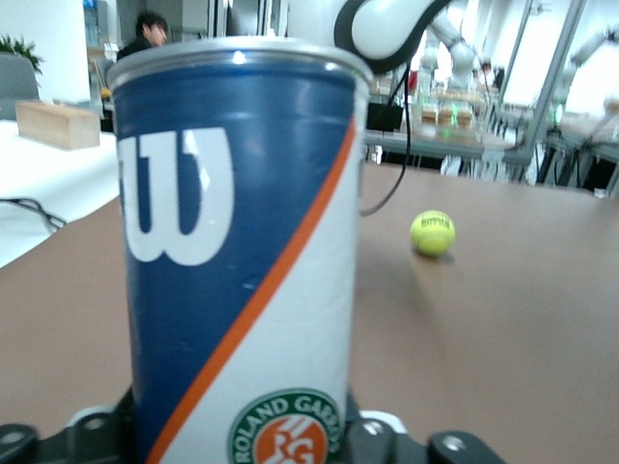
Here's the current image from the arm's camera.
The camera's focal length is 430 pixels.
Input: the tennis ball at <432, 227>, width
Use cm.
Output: 6.7
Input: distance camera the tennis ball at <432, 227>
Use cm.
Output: 67.0
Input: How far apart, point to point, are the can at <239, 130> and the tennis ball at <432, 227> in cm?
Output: 63.6
